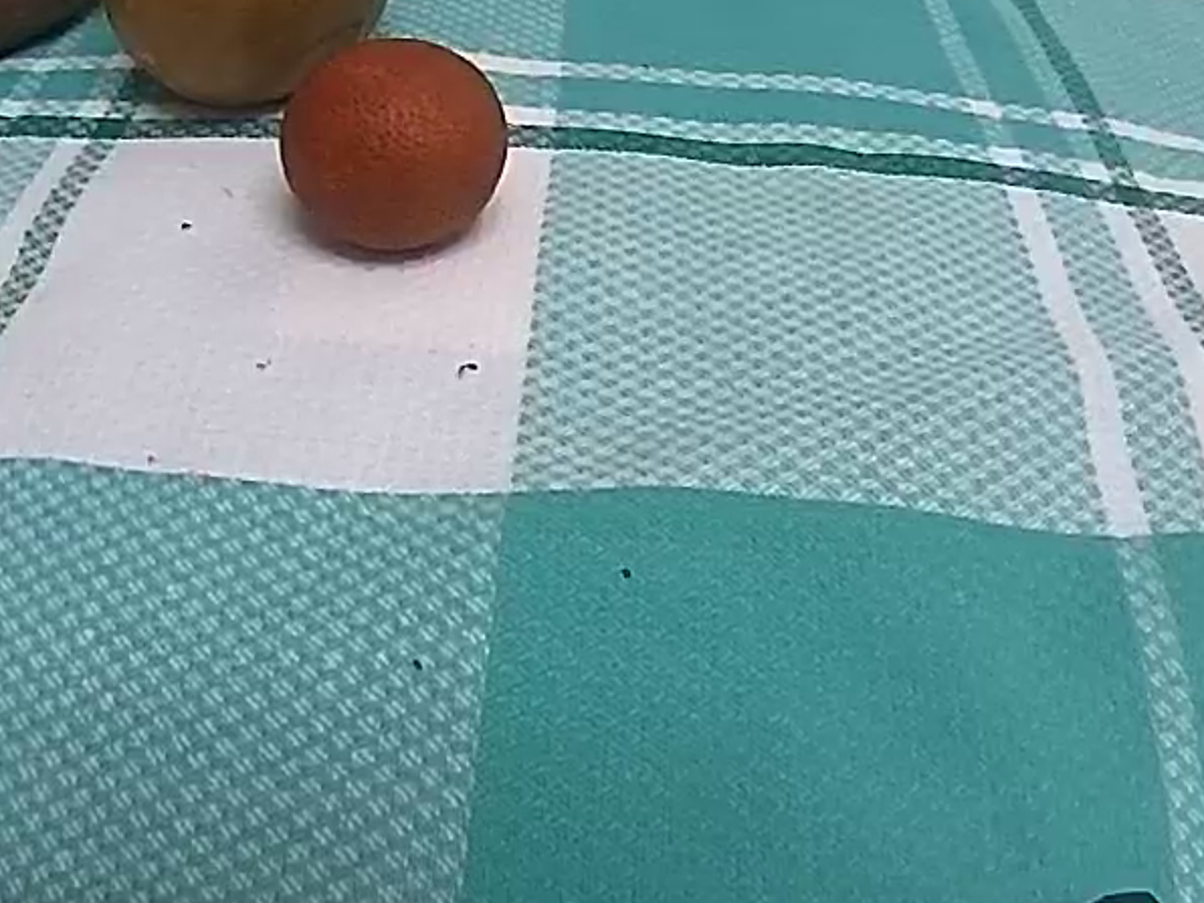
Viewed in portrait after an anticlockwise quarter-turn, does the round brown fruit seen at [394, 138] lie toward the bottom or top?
bottom

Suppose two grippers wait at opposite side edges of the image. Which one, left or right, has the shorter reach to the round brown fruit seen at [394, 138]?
left

